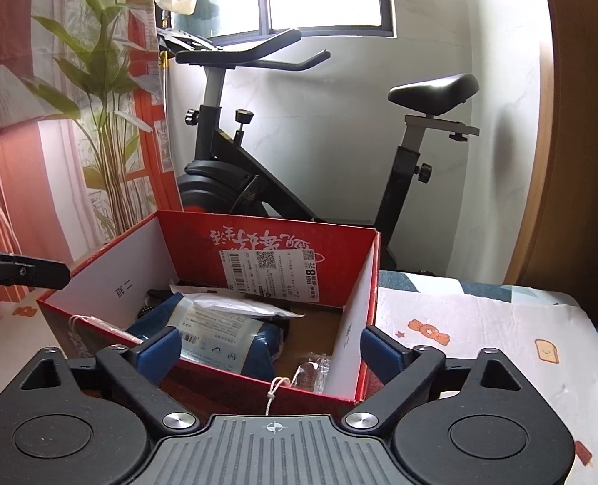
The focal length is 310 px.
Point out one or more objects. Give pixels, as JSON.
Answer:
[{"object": "reddish clear-wrapped packet", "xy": [312, 376]}]

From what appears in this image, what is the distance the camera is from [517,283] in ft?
1.643

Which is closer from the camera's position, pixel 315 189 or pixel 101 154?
pixel 101 154

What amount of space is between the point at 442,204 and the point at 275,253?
908 millimetres

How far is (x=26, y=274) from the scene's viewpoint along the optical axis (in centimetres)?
14.8

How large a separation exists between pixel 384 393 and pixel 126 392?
6.4cm

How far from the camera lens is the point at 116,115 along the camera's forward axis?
591 millimetres

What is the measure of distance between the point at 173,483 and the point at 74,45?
2.425ft

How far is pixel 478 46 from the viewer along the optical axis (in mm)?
715

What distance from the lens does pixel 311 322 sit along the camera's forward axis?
1.270 feet

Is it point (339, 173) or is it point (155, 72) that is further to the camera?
point (339, 173)

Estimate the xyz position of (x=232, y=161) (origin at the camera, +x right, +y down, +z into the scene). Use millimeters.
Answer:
(-201, -250, 913)

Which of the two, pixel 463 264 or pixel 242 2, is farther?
pixel 242 2

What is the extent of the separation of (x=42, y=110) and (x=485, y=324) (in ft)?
2.737

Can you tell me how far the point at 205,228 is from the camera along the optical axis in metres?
0.403

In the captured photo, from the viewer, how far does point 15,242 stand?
390mm

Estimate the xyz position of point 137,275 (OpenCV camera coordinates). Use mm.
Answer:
(-213, 42, 371)

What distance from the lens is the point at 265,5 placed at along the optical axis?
1008 mm
